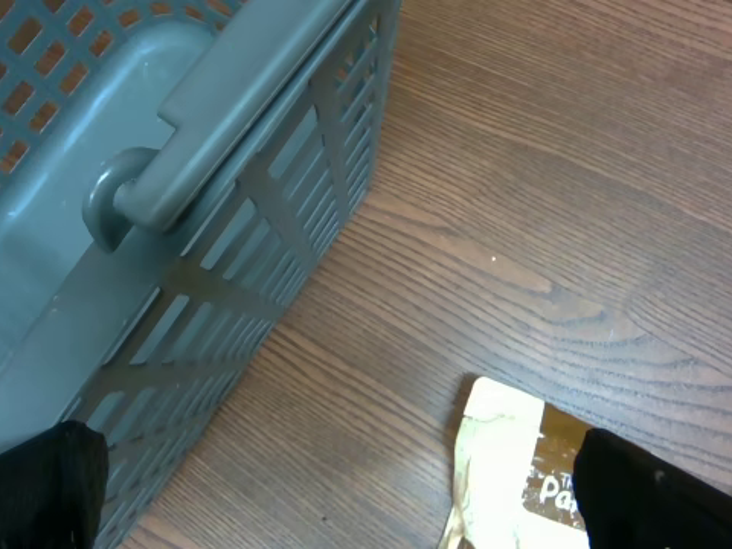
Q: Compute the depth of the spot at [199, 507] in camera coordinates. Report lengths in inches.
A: around 13.4 inches
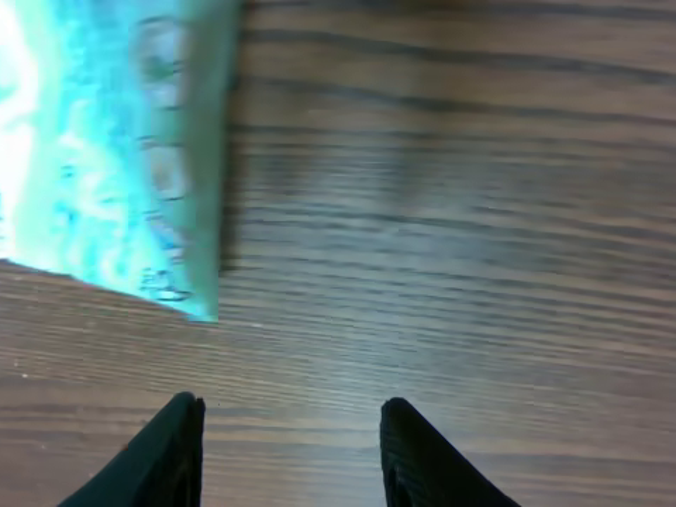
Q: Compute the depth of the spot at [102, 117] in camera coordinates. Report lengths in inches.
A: around 3.3 inches
